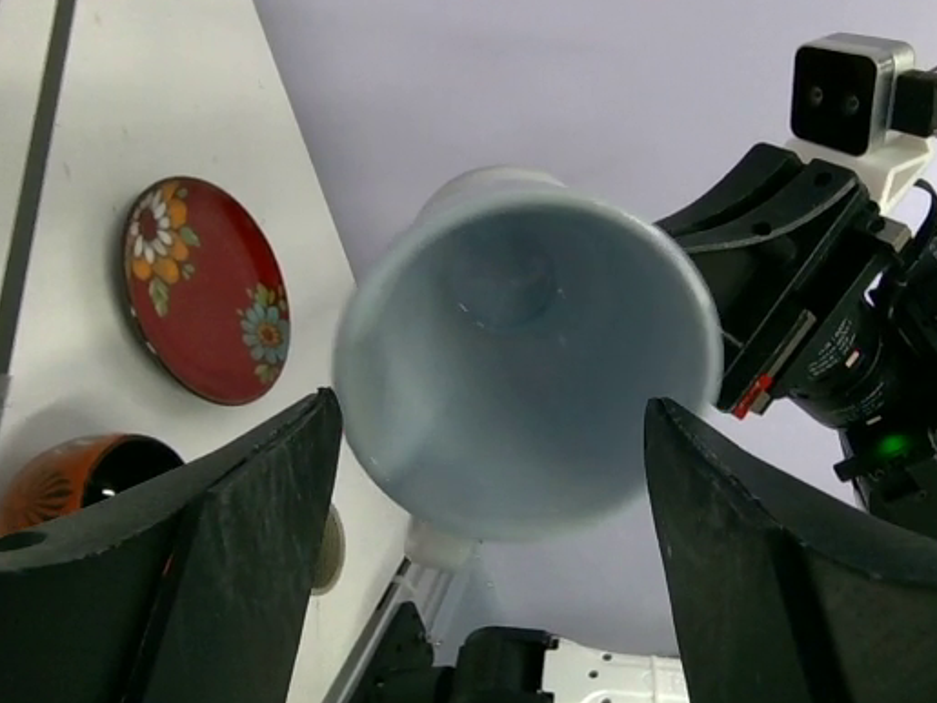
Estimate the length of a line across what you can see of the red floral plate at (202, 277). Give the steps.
Physical span ≈ 15.6 cm
Edge pixels: (177, 178), (233, 403)
Apparent span = √((233 - 177)² + (403 - 178)²) = 232 px
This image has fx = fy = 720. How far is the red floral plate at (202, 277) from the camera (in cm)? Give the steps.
Depth = focal length × physical span / apparent span = 720 × 15.6 / 232 = 48.4 cm
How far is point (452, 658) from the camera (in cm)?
72.5
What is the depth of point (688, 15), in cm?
63.1
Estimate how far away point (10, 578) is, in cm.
5.5
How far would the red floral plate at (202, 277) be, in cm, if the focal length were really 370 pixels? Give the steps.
Depth = focal length × physical span / apparent span = 370 × 15.6 / 232 = 24.9 cm
